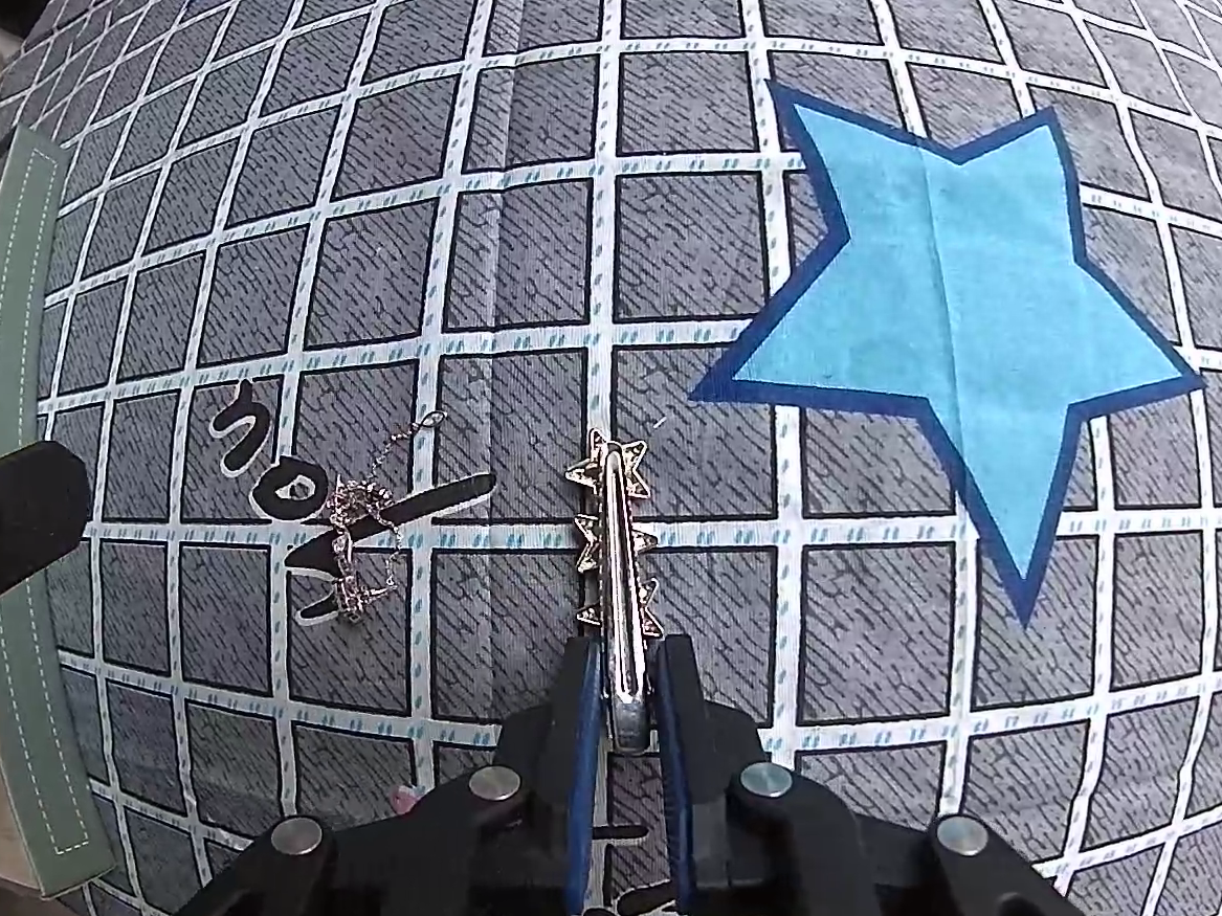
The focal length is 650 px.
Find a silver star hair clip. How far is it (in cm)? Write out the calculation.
Position in the image: (614, 563)
Endpoints: (605, 438), (632, 752)
Size in the image = sqrt((632 - 605)^2 + (752 - 438)^2) = 315 px
Physical size: about 6.3 cm
Distance = focal length * physical size / size in the image = 650 * 6.3 / 315 = 13.0 cm
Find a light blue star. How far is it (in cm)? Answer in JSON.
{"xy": [942, 328], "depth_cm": 12.6}
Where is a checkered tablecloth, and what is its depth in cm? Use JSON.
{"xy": [534, 223], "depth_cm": 13.8}
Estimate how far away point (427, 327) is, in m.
0.14
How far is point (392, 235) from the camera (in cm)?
14.2
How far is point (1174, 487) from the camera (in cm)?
11.4
